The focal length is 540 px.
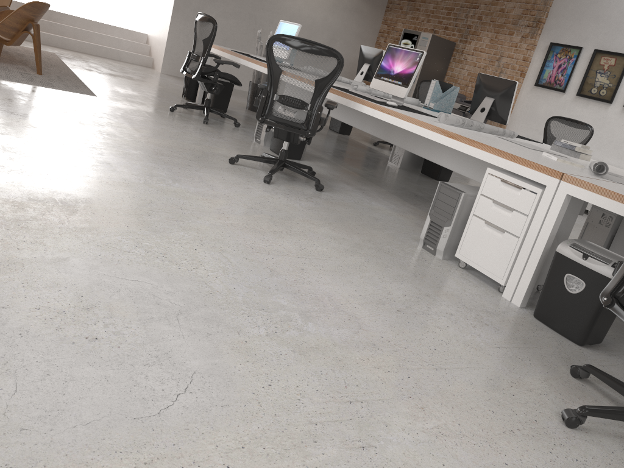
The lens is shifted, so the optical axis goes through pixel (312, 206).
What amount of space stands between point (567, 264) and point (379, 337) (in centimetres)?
117

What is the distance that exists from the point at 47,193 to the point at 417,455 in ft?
7.04

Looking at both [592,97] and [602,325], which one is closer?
[602,325]

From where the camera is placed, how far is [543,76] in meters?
8.03

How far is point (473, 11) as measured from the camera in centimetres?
914

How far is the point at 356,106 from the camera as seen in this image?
4.27m

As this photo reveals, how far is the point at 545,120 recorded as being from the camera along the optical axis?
7.99m

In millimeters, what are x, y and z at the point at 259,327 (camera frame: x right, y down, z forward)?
(-198, 454, 2026)

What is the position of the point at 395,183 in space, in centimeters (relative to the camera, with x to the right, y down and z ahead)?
(84, -24, 546)

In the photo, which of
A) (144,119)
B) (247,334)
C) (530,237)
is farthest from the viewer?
(144,119)

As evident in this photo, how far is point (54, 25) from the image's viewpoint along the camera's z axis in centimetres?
879

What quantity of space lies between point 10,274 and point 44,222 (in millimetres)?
517

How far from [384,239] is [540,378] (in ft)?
4.74

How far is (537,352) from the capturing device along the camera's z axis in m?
2.49

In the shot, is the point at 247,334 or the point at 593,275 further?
the point at 593,275

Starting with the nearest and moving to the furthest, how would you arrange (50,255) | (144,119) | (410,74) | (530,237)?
(50,255) < (530,237) < (410,74) < (144,119)

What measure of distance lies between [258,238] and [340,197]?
149 cm

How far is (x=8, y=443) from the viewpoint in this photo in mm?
1233

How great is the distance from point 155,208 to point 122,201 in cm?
18

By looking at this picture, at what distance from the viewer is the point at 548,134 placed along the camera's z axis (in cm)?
632

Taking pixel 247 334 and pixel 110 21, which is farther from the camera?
pixel 110 21

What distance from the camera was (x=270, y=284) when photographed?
240cm

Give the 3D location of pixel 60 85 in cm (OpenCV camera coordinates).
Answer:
(-260, -126, 559)
